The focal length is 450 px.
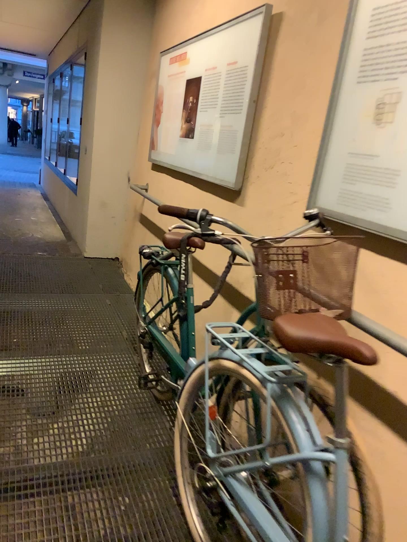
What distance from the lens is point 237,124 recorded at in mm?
2412

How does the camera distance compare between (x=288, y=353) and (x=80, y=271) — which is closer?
(x=288, y=353)

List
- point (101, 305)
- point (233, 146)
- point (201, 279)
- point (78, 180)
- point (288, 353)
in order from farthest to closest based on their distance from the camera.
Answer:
point (78, 180)
point (101, 305)
point (201, 279)
point (233, 146)
point (288, 353)

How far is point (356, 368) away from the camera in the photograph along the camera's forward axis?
4.51 feet

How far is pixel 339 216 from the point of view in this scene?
161cm

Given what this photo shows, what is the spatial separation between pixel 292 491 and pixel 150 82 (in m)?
3.85

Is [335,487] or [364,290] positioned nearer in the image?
[335,487]

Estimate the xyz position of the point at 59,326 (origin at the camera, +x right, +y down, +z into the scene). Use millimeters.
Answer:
(-963, 410, 3016)

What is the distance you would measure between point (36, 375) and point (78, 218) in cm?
271

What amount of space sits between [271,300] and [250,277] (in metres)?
1.05

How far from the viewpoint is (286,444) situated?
49.1 inches

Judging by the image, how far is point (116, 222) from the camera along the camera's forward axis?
470cm

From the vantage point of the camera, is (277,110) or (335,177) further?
(277,110)

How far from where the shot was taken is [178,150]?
10.9 ft

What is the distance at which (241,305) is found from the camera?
2.31 metres

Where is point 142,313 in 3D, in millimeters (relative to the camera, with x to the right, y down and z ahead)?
(-309, 246, 2285)

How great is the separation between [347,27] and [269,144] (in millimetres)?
638

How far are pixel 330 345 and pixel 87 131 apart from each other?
4.28 m

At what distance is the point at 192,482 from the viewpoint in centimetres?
139

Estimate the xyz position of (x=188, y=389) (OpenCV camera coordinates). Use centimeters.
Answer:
(-5, 46, 164)

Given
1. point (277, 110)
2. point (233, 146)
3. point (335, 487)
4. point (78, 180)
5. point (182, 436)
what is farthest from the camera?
point (78, 180)

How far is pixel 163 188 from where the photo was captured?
3719 mm

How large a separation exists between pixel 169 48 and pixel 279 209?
234 cm
